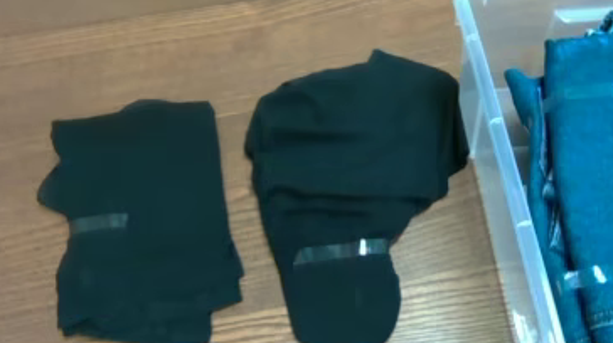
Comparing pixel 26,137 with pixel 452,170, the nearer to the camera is pixel 452,170.
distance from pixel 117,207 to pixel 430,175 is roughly 0.270 m
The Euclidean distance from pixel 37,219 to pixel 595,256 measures 0.471 m.
